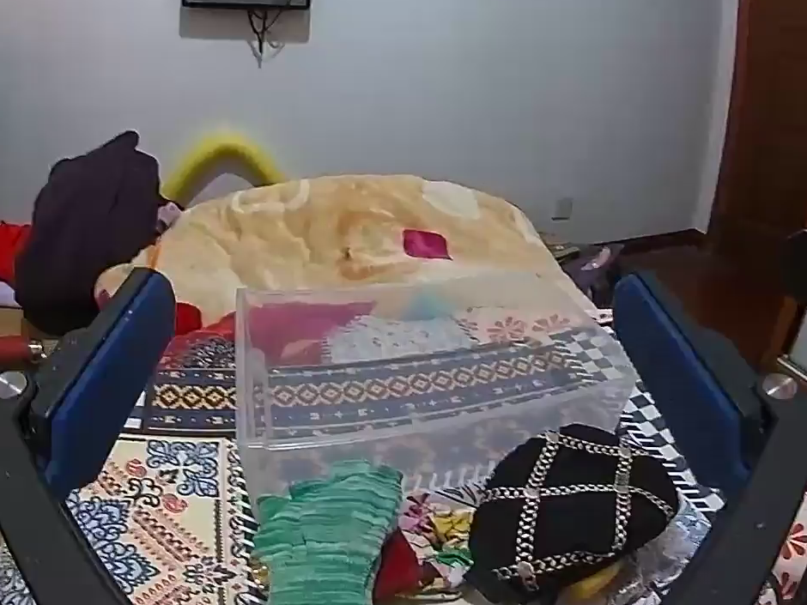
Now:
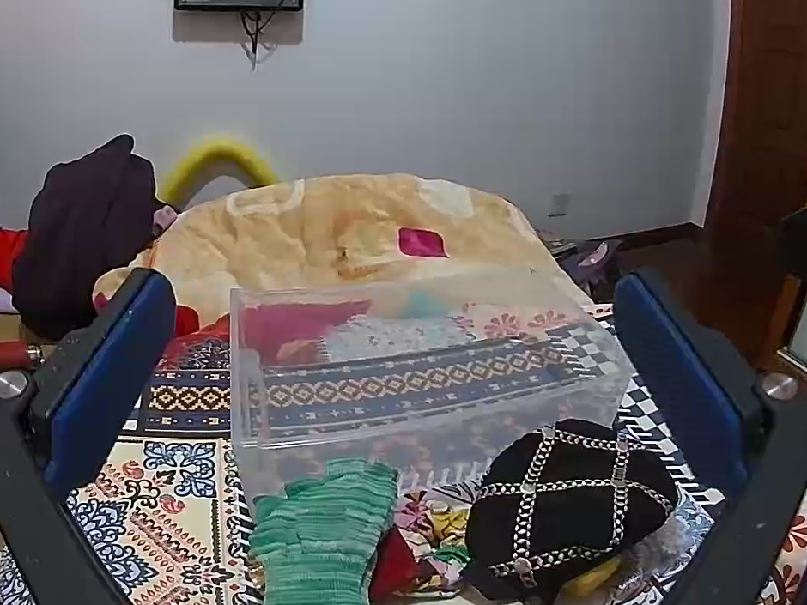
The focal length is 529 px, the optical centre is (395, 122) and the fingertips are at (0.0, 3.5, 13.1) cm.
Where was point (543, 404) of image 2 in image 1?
[547, 409]
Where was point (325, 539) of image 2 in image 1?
[329, 540]
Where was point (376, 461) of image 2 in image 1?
[380, 463]
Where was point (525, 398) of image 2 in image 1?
[529, 402]
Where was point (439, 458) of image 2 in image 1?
[442, 461]
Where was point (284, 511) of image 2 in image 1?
[288, 512]
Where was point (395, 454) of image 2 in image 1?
[399, 456]
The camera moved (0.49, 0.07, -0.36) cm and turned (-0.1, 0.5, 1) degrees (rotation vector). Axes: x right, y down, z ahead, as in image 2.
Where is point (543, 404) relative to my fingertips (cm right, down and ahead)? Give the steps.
Match in image 1: (547, 409)
Lens distortion: too large to triangulate
Estimated depth: about 27.3 cm
Right of the camera: about 8.8 cm
Down from the camera: about 16.8 cm
From the fingertips = (right, down, depth) - fingertips = (8.8, 16.8, 27.3) - (0.0, 3.5, 13.1) = (8.8, 13.3, 14.2) cm
Between the fingers? no
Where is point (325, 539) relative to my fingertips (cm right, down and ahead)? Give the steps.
Match in image 1: (329, 540)
Lens distortion: too large to triangulate
Estimated depth: about 18.0 cm
Right of the camera: about -3.2 cm
Down from the camera: about 18.6 cm
From the fingertips = (right, down, depth) - fingertips = (-3.2, 18.6, 18.0) - (0.0, 3.5, 13.1) = (-3.2, 15.1, 4.9) cm
Between the fingers? no
